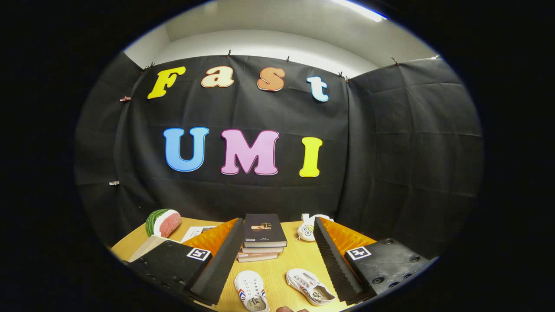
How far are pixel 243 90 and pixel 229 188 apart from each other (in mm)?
726

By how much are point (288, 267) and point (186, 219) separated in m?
0.68

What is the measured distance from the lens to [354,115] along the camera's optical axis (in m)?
1.02

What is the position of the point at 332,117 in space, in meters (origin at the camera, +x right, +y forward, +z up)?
(0.396, 1.005, 0.395)

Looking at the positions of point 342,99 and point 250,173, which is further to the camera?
point 342,99

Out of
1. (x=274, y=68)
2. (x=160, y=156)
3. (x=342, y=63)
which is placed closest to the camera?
(x=160, y=156)

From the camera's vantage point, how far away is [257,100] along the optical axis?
825mm

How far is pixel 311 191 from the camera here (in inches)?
38.53

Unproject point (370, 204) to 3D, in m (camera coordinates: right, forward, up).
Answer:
(0.660, 0.865, -0.364)

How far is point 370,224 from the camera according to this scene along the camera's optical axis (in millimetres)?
820

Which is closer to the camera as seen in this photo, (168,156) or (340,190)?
(168,156)

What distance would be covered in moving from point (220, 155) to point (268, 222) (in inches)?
20.60

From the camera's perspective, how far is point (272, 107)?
2.809ft

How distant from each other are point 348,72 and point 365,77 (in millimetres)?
241

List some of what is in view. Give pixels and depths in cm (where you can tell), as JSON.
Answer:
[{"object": "watermelon slice", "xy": [162, 222]}, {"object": "wooden table", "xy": [299, 260], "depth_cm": 42.6}]

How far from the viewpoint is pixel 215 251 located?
0.07 m

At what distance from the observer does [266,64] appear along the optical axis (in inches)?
31.95

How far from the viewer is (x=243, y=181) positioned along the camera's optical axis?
0.85m
